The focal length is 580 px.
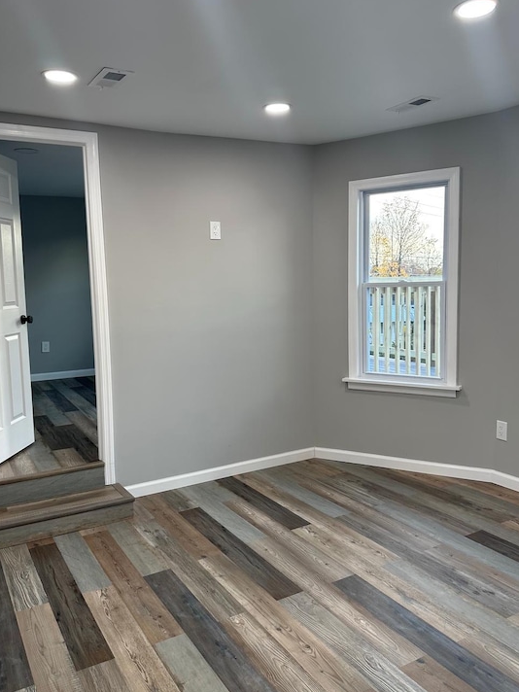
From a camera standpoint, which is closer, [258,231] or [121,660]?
[121,660]

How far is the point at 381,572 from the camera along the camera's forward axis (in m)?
2.74

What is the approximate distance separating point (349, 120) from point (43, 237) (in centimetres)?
439

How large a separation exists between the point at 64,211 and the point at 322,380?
409cm

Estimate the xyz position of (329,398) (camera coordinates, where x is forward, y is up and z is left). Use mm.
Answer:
(4367, -396, -528)

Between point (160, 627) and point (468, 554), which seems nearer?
point (160, 627)

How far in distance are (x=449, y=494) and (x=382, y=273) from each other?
154 cm

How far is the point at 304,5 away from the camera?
199 cm

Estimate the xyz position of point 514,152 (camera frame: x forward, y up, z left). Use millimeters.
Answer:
(3452, 1155, -1520)

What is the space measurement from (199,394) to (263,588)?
1.60 m

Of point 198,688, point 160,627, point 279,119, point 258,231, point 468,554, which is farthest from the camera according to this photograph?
point 258,231

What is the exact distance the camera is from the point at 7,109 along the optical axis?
3.19 metres

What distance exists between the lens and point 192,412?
13.0 ft

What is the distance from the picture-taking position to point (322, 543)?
306cm

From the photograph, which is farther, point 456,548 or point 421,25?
point 456,548

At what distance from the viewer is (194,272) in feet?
12.7

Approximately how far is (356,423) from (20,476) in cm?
227

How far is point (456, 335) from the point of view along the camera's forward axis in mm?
3795

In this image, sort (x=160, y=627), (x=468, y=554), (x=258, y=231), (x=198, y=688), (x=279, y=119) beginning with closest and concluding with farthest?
1. (x=198, y=688)
2. (x=160, y=627)
3. (x=468, y=554)
4. (x=279, y=119)
5. (x=258, y=231)

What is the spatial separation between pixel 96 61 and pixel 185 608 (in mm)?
2340

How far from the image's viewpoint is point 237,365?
411 cm

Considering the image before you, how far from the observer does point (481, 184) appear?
3.61 m

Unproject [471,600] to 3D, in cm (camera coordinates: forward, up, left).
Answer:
(249, -108, -91)
